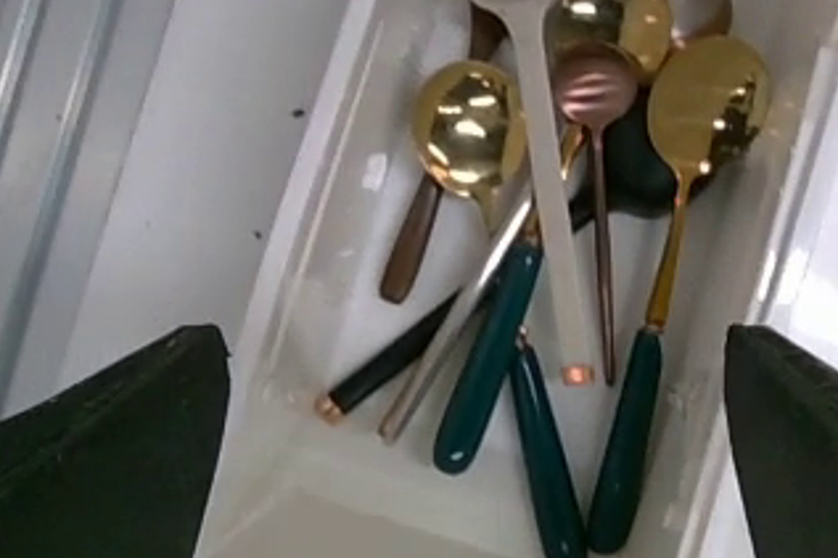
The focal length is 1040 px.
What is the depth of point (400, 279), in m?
0.375
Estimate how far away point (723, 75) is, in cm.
32.4
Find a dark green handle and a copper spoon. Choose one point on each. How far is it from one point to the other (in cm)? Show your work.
Dark green handle: at (614, 509), depth: about 35.9 cm
Copper spoon: at (596, 85), depth: about 34.8 cm
Offset across the image: about 14.5 cm
Depth offset = 35.9 - 34.8 = 1.1 cm
Distance = sqrt(offset across the image^2 + depth offset^2) = sqrt(14.5^2 + 1.1^2) = 14.5 cm
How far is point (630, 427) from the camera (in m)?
0.357
